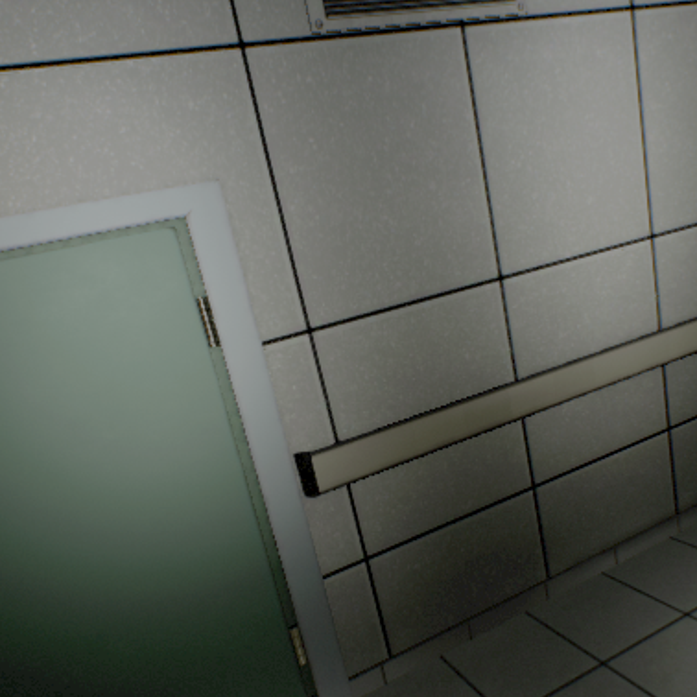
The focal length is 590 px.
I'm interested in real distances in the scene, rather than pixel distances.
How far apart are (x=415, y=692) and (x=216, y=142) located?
2328 mm

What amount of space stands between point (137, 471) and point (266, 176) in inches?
45.4

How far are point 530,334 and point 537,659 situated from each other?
144 cm

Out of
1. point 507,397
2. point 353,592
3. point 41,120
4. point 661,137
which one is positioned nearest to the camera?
point 41,120

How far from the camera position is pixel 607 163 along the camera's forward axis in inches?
113

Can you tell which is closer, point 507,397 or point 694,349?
point 507,397

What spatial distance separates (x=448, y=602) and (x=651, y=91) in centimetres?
256

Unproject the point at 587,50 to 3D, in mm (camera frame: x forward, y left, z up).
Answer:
(2777, -1038, 1274)

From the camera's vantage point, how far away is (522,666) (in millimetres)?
2425

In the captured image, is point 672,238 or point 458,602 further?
point 672,238

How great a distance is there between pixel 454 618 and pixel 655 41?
283 centimetres

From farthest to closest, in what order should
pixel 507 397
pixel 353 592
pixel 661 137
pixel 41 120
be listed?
pixel 661 137, pixel 507 397, pixel 353 592, pixel 41 120

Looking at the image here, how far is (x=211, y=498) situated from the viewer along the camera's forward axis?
2.15 metres

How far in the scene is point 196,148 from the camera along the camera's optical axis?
6.92 feet

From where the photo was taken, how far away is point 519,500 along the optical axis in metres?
2.76

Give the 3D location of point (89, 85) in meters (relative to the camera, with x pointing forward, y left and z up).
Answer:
(1.97, 0.83, 0.82)

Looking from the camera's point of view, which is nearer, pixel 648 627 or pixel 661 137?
pixel 648 627

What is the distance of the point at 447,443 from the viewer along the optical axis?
252 centimetres

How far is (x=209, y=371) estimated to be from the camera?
7.00ft

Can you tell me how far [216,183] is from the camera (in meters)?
2.12

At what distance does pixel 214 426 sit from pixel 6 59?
4.28 ft

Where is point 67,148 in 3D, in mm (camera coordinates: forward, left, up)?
(1944, 896, 621)

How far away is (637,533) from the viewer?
3.10m
